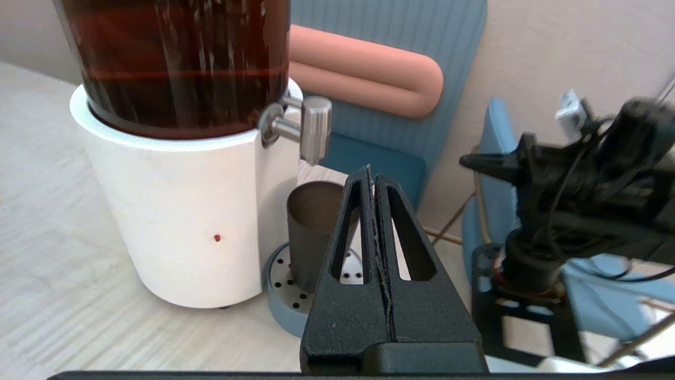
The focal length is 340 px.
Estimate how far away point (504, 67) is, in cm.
108.6
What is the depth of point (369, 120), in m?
1.316
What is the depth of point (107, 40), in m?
0.233
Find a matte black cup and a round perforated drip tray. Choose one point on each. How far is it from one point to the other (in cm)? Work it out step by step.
Matte black cup: at (315, 198), depth: about 38.5 cm
Round perforated drip tray: at (289, 298), depth: about 39.2 cm
Gap across the image: about 11.8 cm
Depth gap = 39.2 - 38.5 = 0.7 cm
Straight-line distance = sqrt(gap across the image^2 + depth gap^2) = sqrt(11.8^2 + 0.7^2) = 11.8 cm
